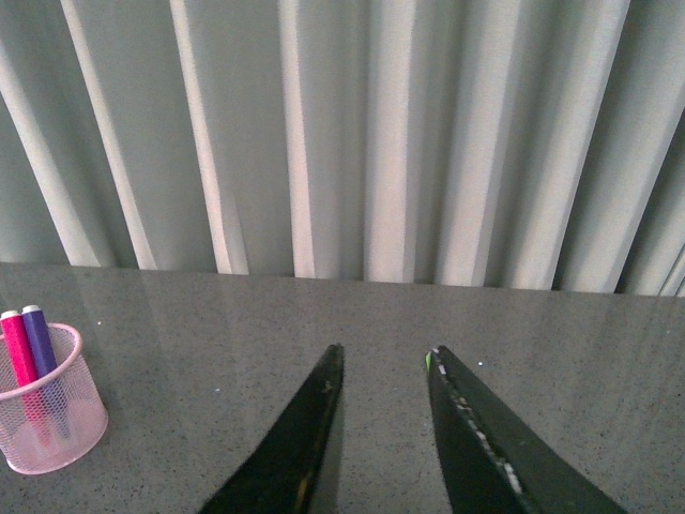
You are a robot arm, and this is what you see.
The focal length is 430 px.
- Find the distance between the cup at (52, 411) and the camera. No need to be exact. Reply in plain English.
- Estimated at 33 centimetres.
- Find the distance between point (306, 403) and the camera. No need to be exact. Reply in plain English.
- Estimated at 8 centimetres.
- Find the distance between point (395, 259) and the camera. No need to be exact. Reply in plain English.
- Estimated at 62 centimetres.
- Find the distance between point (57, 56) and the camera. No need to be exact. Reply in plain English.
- Estimated at 55 centimetres.
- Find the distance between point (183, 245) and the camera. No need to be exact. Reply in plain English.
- Estimated at 68 centimetres.
